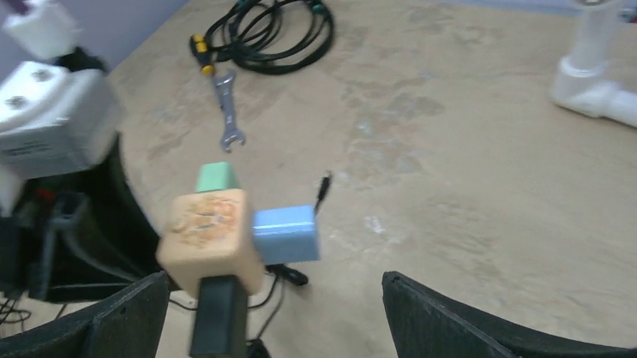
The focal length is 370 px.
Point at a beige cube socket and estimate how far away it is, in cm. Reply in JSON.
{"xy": [206, 248], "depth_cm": 22.9}
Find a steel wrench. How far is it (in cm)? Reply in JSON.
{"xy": [231, 134], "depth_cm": 50.2}
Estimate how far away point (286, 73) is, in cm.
53.8
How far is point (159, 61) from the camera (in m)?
0.676
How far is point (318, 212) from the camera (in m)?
0.399
